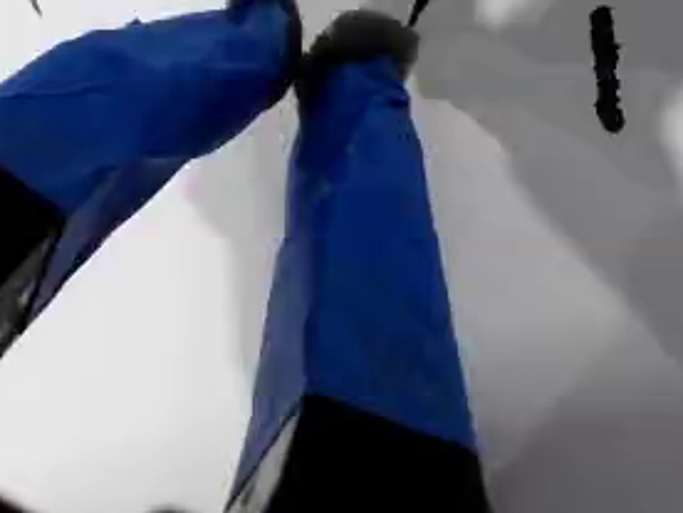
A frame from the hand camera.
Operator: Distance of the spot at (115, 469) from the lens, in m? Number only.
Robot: 0.245
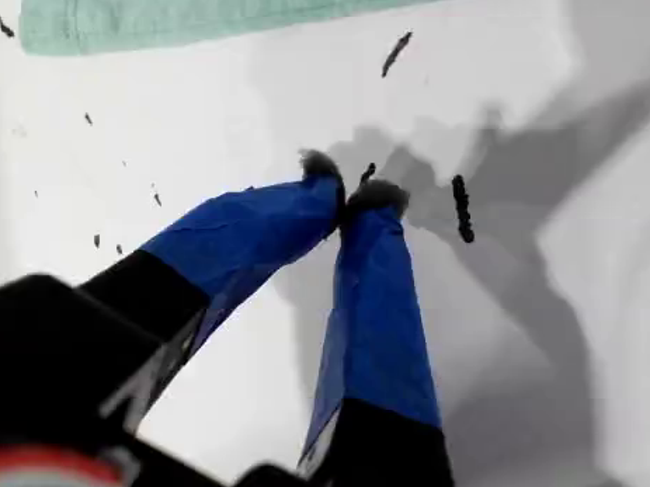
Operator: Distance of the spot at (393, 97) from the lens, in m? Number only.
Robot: 0.184
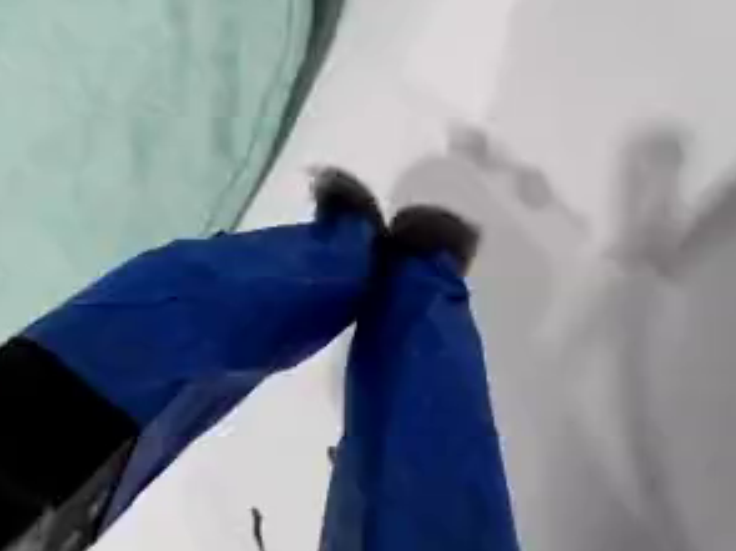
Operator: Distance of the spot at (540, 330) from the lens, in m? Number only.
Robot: 0.203
